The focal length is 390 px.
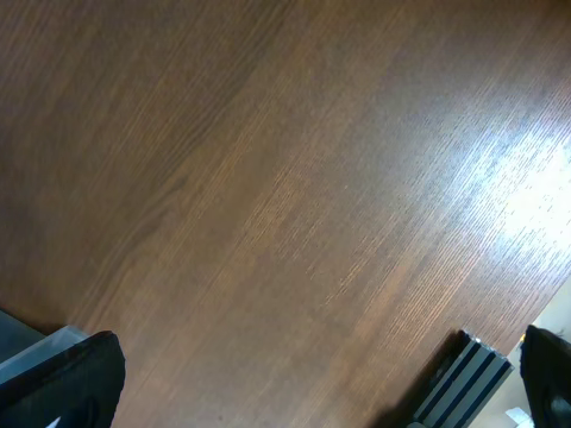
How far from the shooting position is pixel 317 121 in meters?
0.362

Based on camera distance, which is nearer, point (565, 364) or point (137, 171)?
point (565, 364)

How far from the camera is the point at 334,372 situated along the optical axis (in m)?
0.409

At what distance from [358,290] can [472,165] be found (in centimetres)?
16.8

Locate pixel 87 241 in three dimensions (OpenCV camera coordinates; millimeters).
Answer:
(-192, 27, 386)

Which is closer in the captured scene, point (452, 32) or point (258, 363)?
point (452, 32)

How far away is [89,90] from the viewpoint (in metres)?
0.359

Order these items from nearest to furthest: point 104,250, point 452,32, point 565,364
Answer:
point 565,364, point 452,32, point 104,250

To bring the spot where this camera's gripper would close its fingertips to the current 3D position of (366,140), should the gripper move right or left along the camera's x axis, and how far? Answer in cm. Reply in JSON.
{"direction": "right", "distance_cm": 7.3}

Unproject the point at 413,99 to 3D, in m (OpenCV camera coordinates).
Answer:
(0.121, -0.108, 0.357)

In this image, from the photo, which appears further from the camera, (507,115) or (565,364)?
(507,115)

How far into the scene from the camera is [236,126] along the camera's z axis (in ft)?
1.192

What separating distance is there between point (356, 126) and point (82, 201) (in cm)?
27.1

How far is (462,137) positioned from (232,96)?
0.222 m

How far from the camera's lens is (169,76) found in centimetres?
35.6

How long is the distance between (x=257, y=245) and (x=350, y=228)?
3.67 inches

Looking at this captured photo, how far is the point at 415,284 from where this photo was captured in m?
0.391

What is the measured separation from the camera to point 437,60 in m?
0.350

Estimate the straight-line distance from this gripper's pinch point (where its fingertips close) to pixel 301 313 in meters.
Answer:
0.310

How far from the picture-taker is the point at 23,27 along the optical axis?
350mm

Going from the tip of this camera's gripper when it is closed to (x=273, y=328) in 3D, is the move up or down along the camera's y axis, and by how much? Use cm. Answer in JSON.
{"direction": "down", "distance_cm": 8.4}

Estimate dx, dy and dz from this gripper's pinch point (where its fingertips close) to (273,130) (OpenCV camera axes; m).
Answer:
(-0.016, -0.113, 0.269)

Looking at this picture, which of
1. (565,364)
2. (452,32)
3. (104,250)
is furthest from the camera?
(104,250)

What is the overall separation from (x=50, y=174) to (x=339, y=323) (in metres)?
0.317

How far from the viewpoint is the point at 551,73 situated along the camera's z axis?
35.1 cm

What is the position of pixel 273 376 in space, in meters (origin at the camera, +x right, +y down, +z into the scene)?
(-0.013, 0.172, 0.411)

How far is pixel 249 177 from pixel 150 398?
0.259 meters
